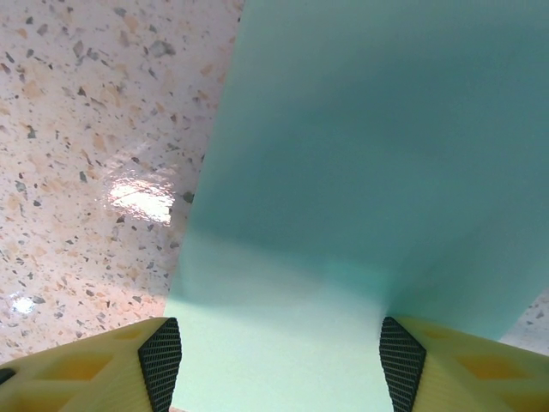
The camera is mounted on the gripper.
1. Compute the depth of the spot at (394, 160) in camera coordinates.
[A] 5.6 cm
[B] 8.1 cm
B
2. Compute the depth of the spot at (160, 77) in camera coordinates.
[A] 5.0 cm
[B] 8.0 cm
B
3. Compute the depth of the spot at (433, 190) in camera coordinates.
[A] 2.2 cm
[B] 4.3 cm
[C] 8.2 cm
C
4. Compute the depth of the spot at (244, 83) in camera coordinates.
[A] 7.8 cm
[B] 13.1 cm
A
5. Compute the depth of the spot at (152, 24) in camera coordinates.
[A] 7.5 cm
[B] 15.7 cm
A
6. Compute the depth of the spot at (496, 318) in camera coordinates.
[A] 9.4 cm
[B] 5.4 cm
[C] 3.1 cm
A
